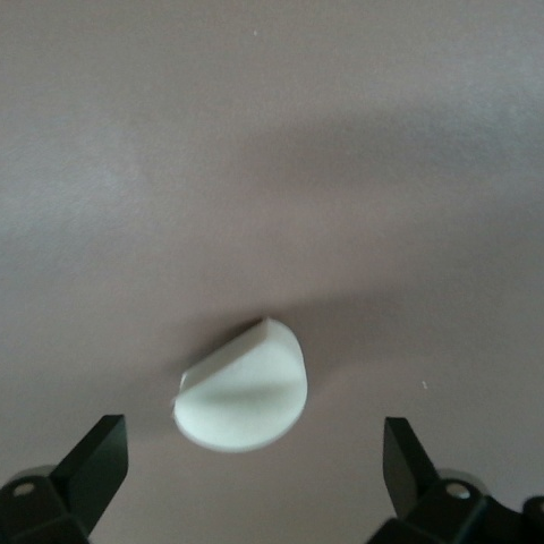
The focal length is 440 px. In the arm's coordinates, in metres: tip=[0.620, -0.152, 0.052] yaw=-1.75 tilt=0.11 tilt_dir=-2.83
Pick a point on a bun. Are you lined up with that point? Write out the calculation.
Bun: at (241, 397)
Spot straight below the gripper: (255, 396)
Offset right in the picture: about -0.006 m
Offset up in the picture: about 0.000 m
Picture right, in the arm's axes = (cos(yaw), sin(yaw)) = (cos(-1.75), sin(-1.75)) = (-0.178, -0.984)
Picture up, in the arm's axes = (-sin(yaw), cos(yaw)) = (0.984, -0.178)
Move = offset right * picture right + offset up * picture up = -0.006 * (-0.178, -0.984) + 0.000 * (0.984, -0.178) = (0.001, 0.006) m
Goal = tip + move = (0.620, -0.152) + (0.001, 0.006) = (0.621, -0.146) m
Distance to move = sqrt(0.001^2 + 0.006^2) = 0.006 m
Lined up (within 0.02 m)? 0.006 < 0.02, so yes
